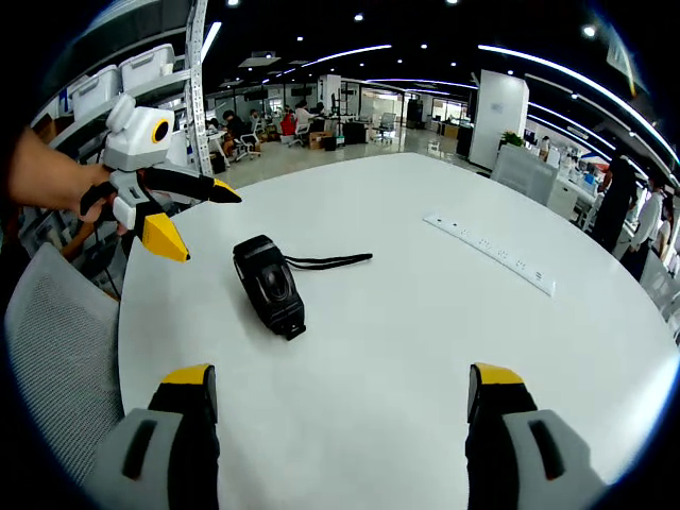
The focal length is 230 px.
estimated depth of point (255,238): 21.8 centimeters
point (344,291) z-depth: 27.3 centimeters
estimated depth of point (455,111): 430.2 centimeters
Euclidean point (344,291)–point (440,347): 13.1 centimeters
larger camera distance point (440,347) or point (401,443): Point (440,347)
